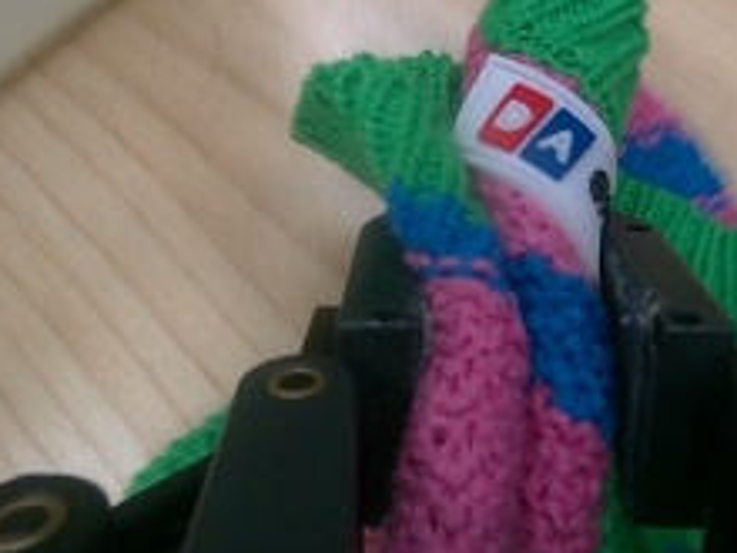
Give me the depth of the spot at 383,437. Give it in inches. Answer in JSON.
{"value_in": 3.0}
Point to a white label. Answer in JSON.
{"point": [530, 135]}
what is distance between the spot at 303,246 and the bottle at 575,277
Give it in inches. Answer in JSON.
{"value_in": null}
